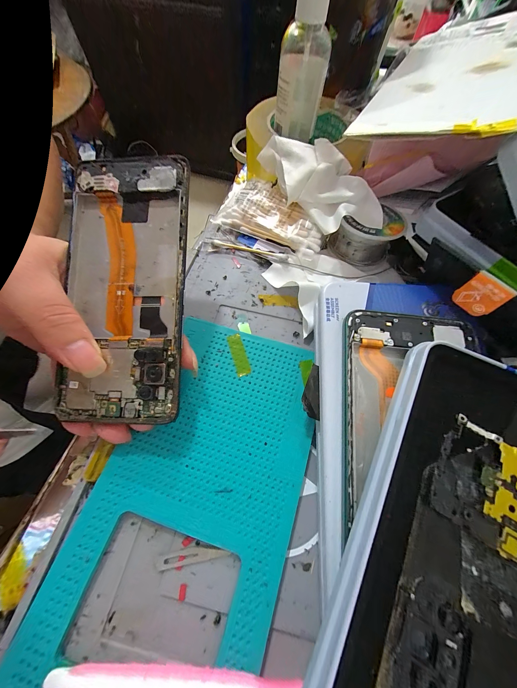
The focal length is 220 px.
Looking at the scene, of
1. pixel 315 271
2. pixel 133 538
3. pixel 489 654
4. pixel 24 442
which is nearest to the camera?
pixel 489 654

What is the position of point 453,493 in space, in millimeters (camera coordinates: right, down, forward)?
(81, 62, 92)

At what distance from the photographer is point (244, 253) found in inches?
7.87

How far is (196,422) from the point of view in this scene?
0.459 feet

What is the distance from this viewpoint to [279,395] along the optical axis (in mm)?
148

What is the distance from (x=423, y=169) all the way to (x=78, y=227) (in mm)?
252

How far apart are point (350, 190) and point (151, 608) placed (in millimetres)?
298

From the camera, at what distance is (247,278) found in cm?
19.1

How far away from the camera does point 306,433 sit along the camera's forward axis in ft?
0.46

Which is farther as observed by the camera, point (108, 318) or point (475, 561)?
point (108, 318)

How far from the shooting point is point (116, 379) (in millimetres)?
126

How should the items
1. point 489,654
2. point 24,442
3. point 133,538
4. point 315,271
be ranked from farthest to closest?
1. point 24,442
2. point 315,271
3. point 133,538
4. point 489,654

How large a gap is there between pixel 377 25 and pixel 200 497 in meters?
0.43

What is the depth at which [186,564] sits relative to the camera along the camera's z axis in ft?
0.38

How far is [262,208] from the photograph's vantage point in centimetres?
20.0

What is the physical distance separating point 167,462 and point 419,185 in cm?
28.4

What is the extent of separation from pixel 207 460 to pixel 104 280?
125 mm

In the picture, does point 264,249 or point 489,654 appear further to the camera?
point 264,249

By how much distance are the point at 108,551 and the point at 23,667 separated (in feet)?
0.15

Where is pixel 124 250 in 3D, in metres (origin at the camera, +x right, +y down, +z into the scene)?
(-0.083, -0.058, 0.138)

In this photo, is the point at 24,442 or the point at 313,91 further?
the point at 24,442

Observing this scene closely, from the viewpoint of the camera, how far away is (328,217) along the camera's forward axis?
188 mm

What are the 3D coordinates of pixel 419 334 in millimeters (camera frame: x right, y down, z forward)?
(93, -5, 128)
